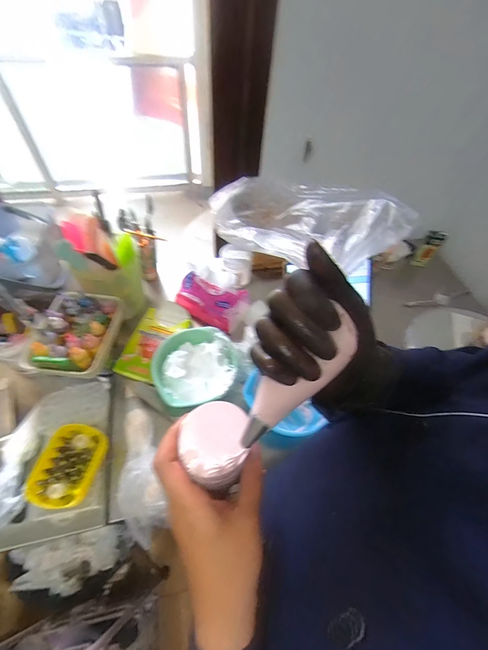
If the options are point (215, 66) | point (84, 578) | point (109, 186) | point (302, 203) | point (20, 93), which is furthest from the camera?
point (109, 186)

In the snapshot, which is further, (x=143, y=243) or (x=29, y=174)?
(x=29, y=174)

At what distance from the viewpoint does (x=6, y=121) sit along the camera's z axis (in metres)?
1.561

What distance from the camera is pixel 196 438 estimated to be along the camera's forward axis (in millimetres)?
228

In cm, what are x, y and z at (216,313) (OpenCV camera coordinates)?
(-7.2, -2.9, 74.1)

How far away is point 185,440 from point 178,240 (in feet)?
6.847

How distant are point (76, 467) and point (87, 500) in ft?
0.221

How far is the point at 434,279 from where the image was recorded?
2.792ft

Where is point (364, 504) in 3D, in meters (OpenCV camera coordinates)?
(0.118, 0.175, 0.278)

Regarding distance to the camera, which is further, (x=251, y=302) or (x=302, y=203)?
(x=251, y=302)

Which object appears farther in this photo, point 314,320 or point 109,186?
point 109,186

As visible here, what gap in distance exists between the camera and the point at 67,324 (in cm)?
60.1

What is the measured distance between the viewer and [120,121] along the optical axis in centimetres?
181.8

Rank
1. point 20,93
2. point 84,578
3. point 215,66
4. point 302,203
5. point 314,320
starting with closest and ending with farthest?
point 314,320 → point 302,203 → point 215,66 → point 84,578 → point 20,93

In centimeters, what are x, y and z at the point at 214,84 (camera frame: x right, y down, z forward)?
(-6.8, -55.2, 65.6)

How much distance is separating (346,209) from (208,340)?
0.486m

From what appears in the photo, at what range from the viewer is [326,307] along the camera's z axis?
189 mm

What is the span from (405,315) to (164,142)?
6.149 feet

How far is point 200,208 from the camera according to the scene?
2.049 meters

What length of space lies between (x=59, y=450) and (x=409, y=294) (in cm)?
97.1

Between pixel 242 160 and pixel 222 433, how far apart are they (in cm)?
77.9

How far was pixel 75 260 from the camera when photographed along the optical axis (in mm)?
613

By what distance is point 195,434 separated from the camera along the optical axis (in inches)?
9.02
